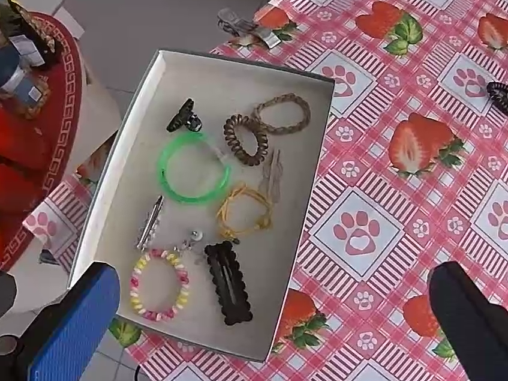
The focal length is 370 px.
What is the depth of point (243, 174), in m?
0.380
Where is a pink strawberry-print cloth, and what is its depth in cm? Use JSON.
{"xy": [411, 18], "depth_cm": 45.6}
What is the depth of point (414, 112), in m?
0.403
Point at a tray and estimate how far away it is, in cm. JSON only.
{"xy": [224, 86], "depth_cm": 41.8}
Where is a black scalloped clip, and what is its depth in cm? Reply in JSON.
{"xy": [224, 267], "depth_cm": 34.4}
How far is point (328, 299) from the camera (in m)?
0.337
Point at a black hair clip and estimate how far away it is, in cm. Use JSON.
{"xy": [185, 118], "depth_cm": 38.7}
